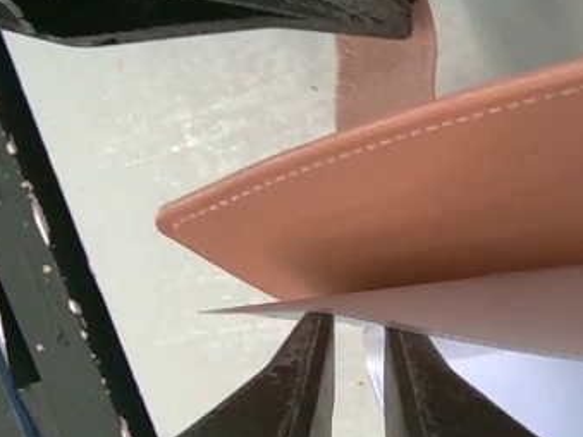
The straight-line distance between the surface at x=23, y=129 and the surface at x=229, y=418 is 21.5 centimeters.
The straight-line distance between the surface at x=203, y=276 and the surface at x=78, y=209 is 5.7 centimeters.
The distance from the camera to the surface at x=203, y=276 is 24.7 centimeters.
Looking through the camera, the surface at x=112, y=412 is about 29.3 centimeters away.
